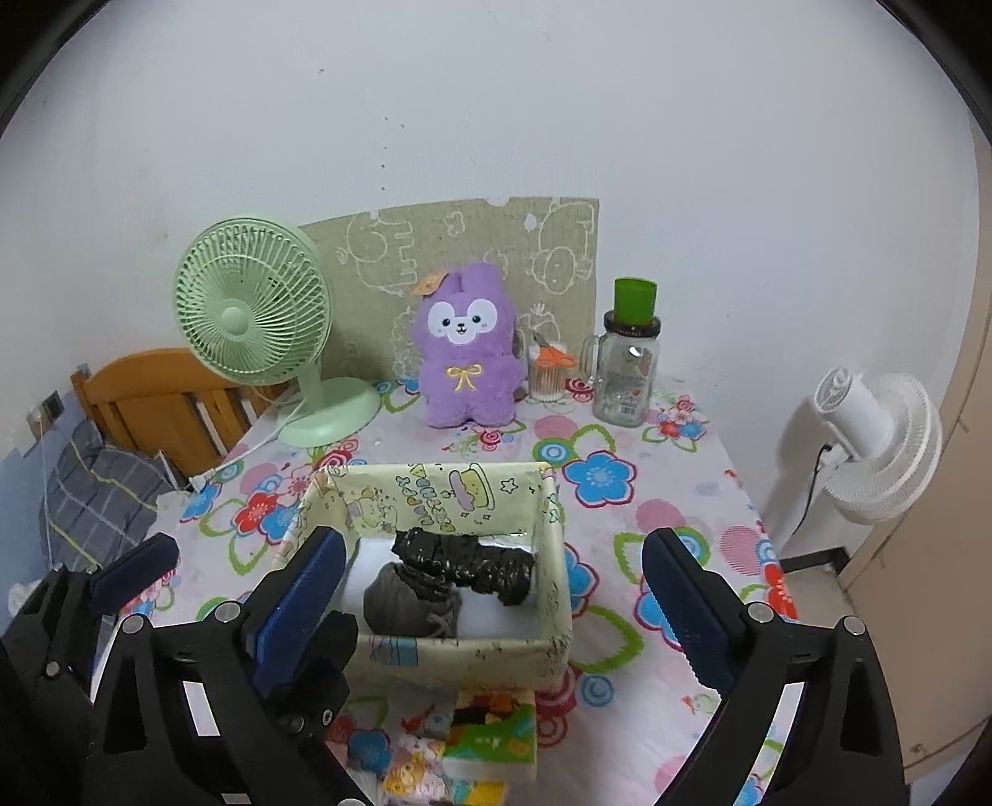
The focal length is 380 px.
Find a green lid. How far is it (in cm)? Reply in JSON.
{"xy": [635, 302], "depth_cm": 40.6}
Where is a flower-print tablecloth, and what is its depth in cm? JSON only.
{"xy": [651, 496], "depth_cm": 38.6}
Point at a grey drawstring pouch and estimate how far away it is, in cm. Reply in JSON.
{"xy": [406, 604], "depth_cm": 24.1}
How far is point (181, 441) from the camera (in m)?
0.741
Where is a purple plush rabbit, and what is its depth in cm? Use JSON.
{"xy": [465, 360], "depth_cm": 47.7}
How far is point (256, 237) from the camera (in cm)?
30.6
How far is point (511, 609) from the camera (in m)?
0.288
